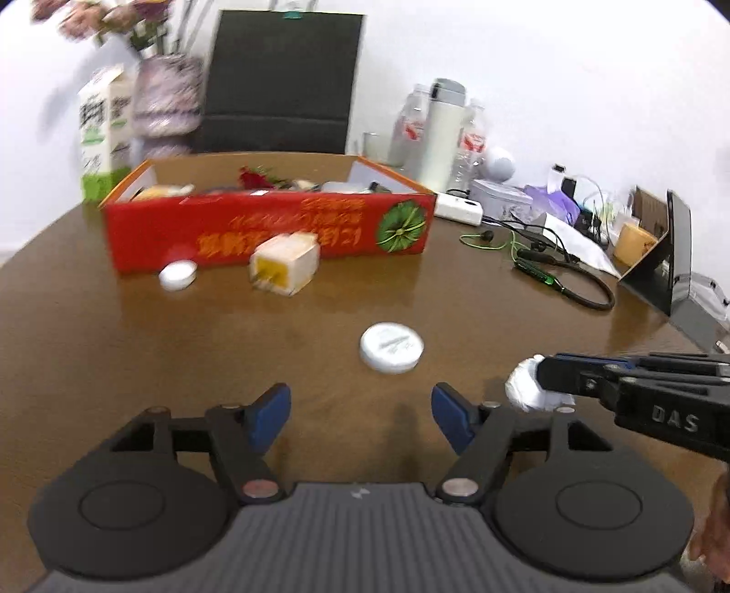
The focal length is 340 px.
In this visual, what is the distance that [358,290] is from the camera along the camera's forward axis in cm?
29.4

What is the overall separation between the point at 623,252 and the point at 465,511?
0.751 metres

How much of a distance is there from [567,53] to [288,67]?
665 mm

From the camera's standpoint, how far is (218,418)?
0.089 m

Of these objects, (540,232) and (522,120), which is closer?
(540,232)

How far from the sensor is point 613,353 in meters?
0.269

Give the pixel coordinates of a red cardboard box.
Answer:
(269, 228)

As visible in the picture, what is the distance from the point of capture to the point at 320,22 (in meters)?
0.411

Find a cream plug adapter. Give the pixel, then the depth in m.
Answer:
(284,263), 0.256 m

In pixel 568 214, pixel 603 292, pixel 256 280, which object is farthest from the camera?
pixel 568 214

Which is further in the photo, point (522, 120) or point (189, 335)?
point (522, 120)

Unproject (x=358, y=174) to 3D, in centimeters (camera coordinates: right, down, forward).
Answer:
(-0.7, -20.1, 49.8)

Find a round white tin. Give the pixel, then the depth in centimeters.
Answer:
(391, 348), 21.9 centimeters

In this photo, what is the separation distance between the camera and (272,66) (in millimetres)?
441

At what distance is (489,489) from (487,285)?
30.6 centimetres

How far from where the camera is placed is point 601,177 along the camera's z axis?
755 mm

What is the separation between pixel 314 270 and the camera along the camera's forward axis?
0.297 meters

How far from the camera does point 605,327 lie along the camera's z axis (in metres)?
0.310

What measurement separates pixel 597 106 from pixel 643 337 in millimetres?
712

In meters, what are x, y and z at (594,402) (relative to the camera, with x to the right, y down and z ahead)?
(0.177, 0.074, 0.210)

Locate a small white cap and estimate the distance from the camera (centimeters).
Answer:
[178, 275], 25.5 centimeters
